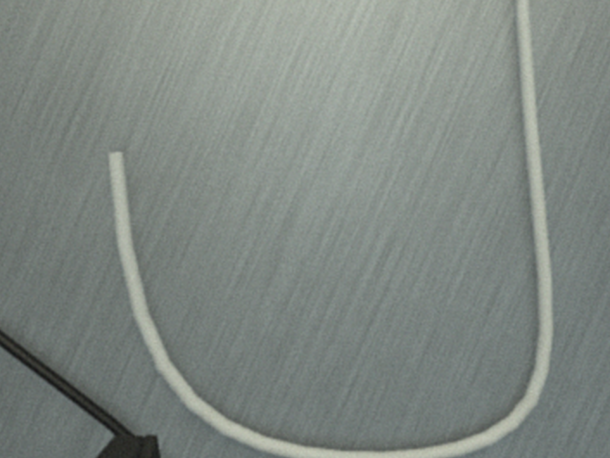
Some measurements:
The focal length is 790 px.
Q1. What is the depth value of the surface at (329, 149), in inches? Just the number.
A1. 9.5

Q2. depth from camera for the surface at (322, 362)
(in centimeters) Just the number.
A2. 24.8

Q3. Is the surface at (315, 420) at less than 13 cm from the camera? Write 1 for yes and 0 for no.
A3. 0

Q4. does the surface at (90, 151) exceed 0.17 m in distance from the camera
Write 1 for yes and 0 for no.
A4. 1

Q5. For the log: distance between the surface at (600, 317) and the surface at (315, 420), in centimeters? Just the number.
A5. 9.6

